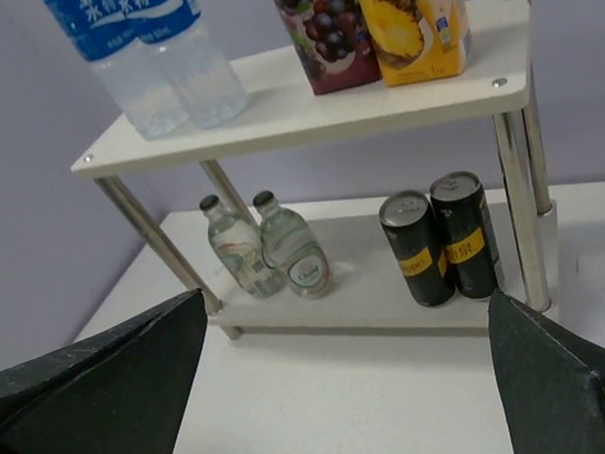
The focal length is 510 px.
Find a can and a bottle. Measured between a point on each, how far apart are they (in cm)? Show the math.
Can: pixel (407, 217), depth ≈ 52.5 cm
Bottle: pixel (293, 252), depth ≈ 63.0 cm
Offset in the image plane ≈ 13.8 cm
Depth offset = 63.0 − 52.5 = 10.5 cm
Distance = √(offset in the image plane² + depth offset²) = √(13.8² + 10.5²) = 17.3 cm
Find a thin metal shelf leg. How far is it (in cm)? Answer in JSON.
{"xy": [111, 185], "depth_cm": 58.8}
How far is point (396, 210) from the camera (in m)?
0.538
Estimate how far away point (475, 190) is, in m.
0.512
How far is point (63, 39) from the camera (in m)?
0.864
